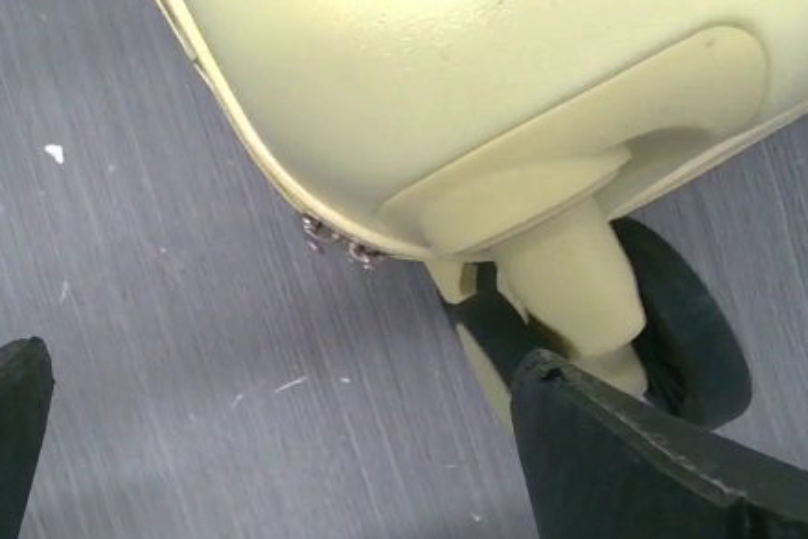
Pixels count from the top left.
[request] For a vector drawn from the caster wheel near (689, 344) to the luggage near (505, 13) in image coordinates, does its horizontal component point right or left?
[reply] left
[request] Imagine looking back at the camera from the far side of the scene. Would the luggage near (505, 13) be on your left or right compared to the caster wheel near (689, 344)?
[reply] right
